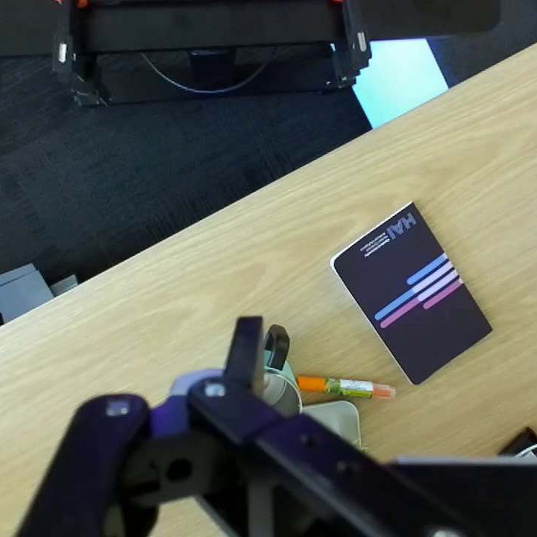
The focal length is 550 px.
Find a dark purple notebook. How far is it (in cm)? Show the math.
Pixel: (397, 273)
Opposite edges: (370, 231), (455, 357)
Apparent size = √((455 − 370)² + (357 − 231)²) = 152 px
Physical size ≈ 20.6 cm
Distance = focal length × physical size ÷ apparent size = 550 × 20.6 ÷ 152 = 74.5 cm
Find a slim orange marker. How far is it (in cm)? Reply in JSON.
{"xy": [354, 388], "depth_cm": 71.0}
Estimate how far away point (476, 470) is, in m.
0.094
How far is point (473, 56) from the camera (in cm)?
142.0
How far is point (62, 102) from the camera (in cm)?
131.7
